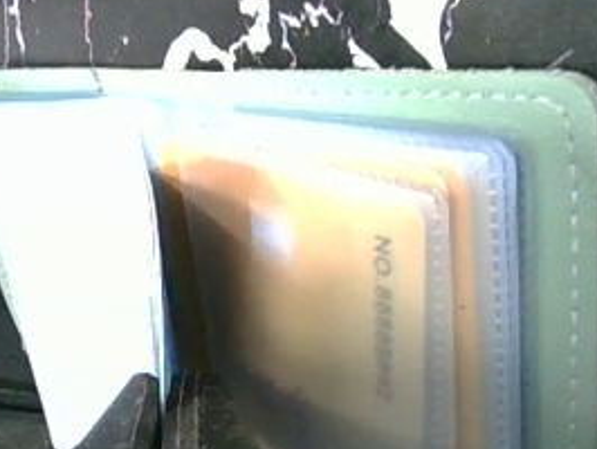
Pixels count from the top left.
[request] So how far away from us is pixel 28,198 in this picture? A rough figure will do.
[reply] 19 cm
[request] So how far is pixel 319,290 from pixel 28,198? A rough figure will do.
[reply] 9 cm
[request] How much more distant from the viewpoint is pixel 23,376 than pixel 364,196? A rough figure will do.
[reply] 13 cm
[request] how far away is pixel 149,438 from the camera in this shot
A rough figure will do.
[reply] 12 cm
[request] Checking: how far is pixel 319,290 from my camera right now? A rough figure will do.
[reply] 13 cm
